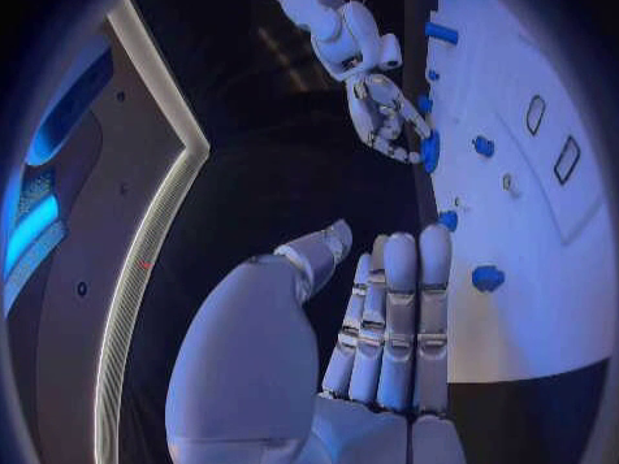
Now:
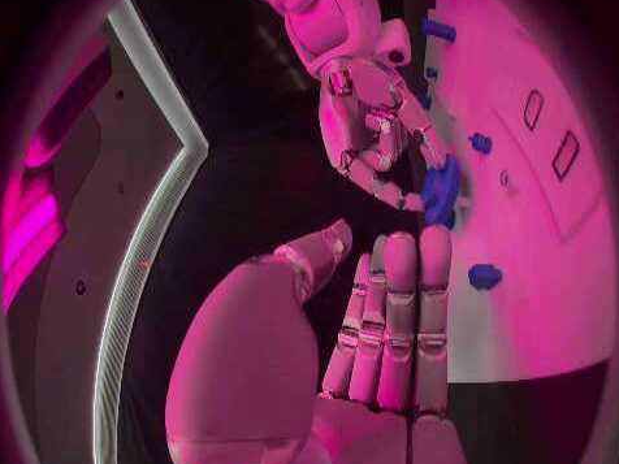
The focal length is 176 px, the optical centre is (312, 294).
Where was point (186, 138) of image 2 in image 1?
[187, 139]
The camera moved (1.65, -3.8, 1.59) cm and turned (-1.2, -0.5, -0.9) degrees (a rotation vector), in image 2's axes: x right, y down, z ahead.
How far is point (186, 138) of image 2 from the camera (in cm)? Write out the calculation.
Match in image 1: (187, 139)
Lens distortion: too large to triangulate
Depth ≈ 100.4 cm
